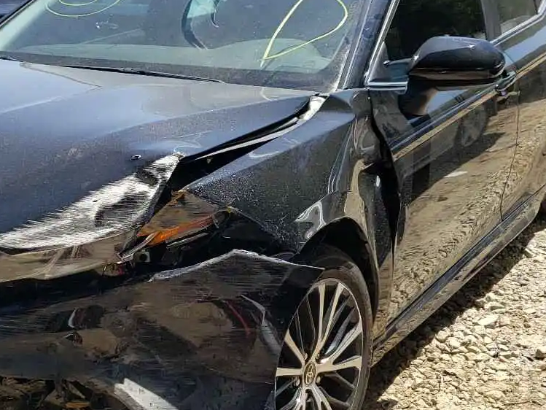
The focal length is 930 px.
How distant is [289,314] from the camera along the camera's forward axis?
244 cm

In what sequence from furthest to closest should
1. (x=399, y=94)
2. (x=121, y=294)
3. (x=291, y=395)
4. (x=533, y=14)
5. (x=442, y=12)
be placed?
(x=533, y=14) > (x=442, y=12) > (x=399, y=94) > (x=291, y=395) > (x=121, y=294)

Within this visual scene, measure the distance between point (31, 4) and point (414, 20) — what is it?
164cm

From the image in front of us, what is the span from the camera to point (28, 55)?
348 cm

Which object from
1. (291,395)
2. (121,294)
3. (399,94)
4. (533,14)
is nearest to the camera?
(121,294)

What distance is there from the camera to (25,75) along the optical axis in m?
3.09

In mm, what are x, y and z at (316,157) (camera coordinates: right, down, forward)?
(118, -134, 2642)

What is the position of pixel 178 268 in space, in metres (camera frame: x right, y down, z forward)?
(-0.23, 0.16, 2.24)

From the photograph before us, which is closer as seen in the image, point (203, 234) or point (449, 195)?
point (203, 234)

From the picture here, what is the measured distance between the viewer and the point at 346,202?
9.04 ft

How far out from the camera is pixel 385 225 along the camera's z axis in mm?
3033

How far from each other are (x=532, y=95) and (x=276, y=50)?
170 cm

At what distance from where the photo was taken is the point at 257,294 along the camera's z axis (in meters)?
2.36

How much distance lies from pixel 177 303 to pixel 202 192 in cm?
29

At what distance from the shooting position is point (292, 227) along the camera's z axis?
2492 mm

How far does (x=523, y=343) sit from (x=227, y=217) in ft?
7.17

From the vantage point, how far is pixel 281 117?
268 cm

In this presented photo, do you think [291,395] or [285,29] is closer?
[291,395]

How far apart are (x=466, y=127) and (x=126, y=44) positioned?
1310 millimetres

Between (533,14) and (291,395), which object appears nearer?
(291,395)

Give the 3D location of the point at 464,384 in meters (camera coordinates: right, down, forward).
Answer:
(0.75, 0.71, 3.71)

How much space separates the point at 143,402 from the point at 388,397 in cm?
159

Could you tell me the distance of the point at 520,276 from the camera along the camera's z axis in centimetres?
485
